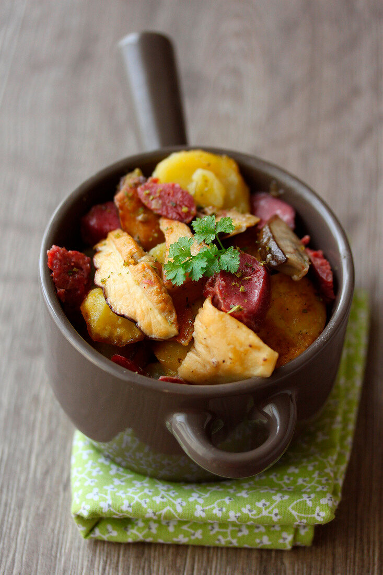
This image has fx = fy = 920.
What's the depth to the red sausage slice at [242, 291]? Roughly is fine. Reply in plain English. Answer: I'd estimate 35 centimetres.
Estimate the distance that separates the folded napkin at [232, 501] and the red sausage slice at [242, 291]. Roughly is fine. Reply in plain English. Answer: Close to 9 centimetres.
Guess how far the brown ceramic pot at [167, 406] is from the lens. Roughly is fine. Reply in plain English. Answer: I'd estimate 35 centimetres.
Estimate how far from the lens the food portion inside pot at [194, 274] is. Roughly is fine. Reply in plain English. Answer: Depth: 35 centimetres.
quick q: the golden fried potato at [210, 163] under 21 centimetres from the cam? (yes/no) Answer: No.
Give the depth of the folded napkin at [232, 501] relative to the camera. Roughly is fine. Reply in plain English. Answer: Roughly 38 centimetres.
